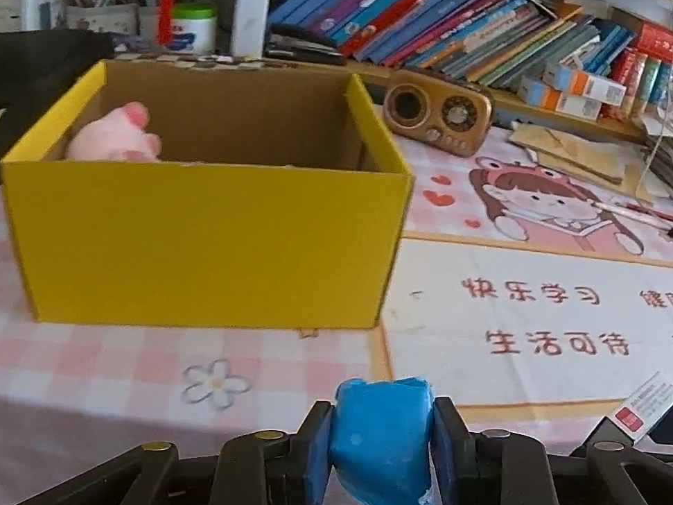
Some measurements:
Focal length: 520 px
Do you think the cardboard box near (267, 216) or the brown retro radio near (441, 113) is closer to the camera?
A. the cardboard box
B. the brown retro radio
A
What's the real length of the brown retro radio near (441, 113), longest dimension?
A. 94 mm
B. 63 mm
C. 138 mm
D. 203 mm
C
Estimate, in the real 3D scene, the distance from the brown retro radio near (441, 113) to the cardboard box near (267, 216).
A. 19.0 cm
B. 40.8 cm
B
